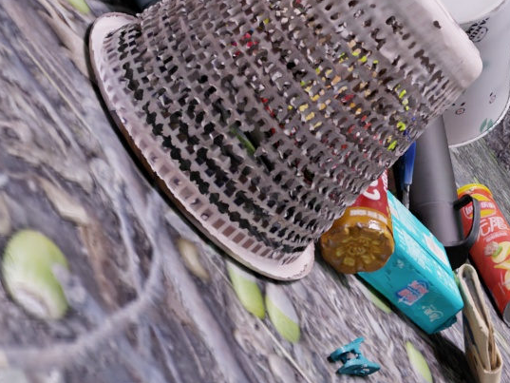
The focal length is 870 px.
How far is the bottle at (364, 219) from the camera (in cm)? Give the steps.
Edge pixels: (387, 173), (317, 248)
True size across the view: about 8.5 cm
Size in pixels = sqrt((387 - 317)^2 + (248 - 173)^2) = 103 px
Depth = focal length * true size / size in pixels = 870 * 8.5 / 103 = 71.8 cm
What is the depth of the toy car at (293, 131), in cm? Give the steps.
Edge pixels: (290, 83), (291, 176)
True size across the view: about 8.2 cm
Size in pixels = sqrt((291 - 290)^2 + (176 - 83)^2) = 93 px
Depth = focal length * true size / size in pixels = 870 * 8.2 / 93 = 76.7 cm
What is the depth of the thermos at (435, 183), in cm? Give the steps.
Edge pixels: (413, 143), (464, 264)
True size across the view: about 14.3 cm
Size in pixels = sqrt((464 - 413)^2 + (264 - 143)^2) = 131 px
Depth = focal length * true size / size in pixels = 870 * 14.3 / 131 = 95.0 cm
